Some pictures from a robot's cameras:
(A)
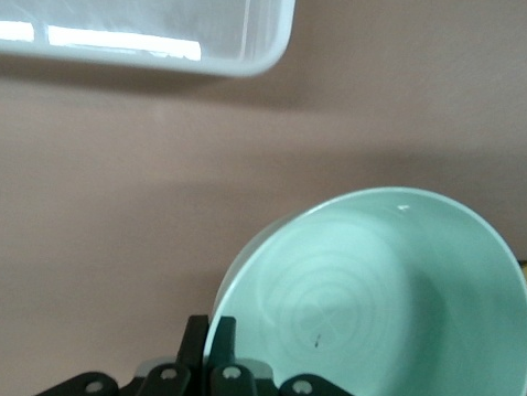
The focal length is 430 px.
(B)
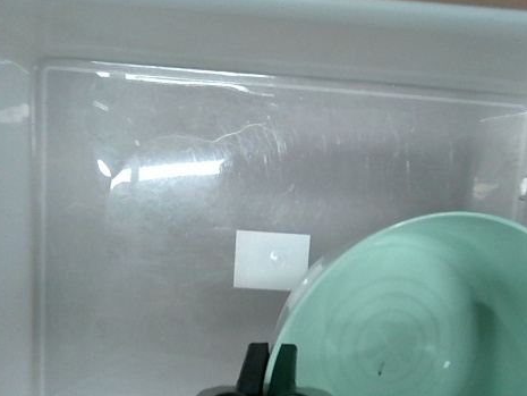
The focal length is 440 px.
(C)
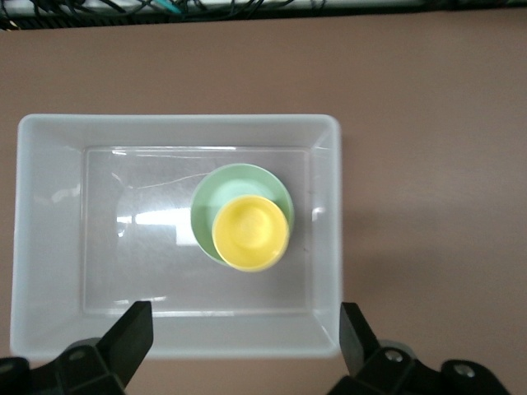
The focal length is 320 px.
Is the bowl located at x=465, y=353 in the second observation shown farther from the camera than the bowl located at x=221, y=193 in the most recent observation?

no

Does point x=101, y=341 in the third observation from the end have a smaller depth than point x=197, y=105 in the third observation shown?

yes

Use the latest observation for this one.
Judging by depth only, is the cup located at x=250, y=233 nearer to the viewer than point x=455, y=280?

yes

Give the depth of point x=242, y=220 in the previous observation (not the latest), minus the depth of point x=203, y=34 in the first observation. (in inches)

1.5

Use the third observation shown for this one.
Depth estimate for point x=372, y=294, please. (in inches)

16.3

